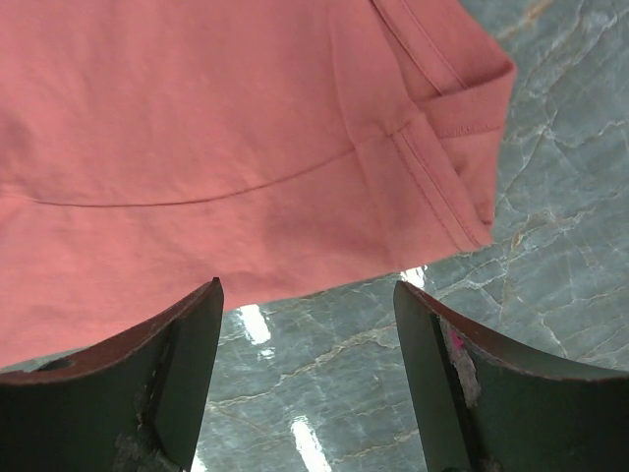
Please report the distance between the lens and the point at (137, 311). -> 21.3 cm
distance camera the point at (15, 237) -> 20.5 cm
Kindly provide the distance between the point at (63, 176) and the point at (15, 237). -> 4.6 cm
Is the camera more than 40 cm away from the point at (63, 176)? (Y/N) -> N
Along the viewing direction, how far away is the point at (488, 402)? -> 7.1 cm
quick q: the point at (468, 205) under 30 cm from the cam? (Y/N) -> Y
